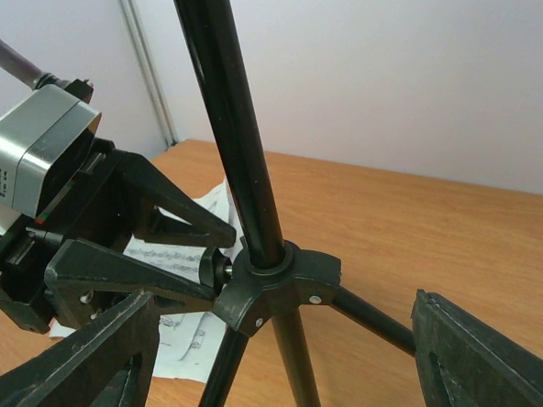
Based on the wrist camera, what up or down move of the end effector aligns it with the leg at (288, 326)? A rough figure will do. Down by 96 millimetres
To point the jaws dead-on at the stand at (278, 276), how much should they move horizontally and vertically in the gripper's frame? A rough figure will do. Left by 3 millimetres / down by 48 millimetres
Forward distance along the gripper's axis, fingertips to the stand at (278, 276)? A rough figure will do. 72 millimetres
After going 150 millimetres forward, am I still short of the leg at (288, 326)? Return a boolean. False
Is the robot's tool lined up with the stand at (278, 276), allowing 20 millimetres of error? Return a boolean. False
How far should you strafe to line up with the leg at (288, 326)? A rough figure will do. Right by 2 millimetres
